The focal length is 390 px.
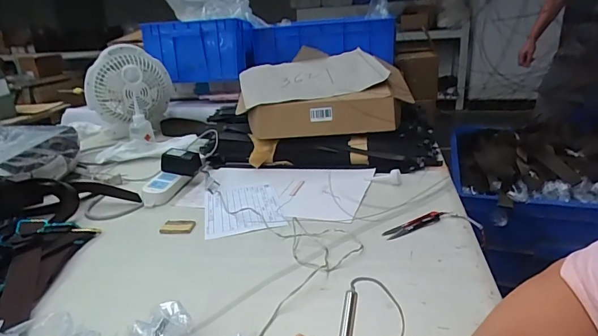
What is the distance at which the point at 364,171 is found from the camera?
89.4 cm

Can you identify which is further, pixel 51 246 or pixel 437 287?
pixel 51 246

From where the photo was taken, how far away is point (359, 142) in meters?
0.950

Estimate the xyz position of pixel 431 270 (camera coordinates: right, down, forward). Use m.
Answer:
(0.177, 0.136, 0.525)

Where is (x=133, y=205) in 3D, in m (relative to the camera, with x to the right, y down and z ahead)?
(-0.342, 0.078, 0.815)

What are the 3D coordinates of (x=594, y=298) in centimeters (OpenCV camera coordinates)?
(25.1, 11.1, 33.5)

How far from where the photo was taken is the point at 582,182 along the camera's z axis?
1.230m

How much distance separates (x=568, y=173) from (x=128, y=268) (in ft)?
4.462

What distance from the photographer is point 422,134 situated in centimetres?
99.1

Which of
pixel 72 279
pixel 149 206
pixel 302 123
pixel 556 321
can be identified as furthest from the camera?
pixel 302 123

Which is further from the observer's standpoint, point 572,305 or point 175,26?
point 175,26

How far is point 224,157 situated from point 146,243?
0.377 metres

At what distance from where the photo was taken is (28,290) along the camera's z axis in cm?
52.8

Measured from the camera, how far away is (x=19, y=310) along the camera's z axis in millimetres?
496

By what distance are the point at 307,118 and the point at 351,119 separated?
0.395ft

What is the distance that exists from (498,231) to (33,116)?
5.382 ft

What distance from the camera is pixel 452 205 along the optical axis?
2.209 feet

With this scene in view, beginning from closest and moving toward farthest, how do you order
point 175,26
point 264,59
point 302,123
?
point 302,123
point 175,26
point 264,59

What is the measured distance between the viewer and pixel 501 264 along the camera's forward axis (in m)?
1.233

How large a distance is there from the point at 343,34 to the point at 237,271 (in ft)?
4.072

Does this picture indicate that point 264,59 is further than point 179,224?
Yes

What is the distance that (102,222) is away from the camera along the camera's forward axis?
0.740 m

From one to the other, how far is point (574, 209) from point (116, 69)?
1.447 m
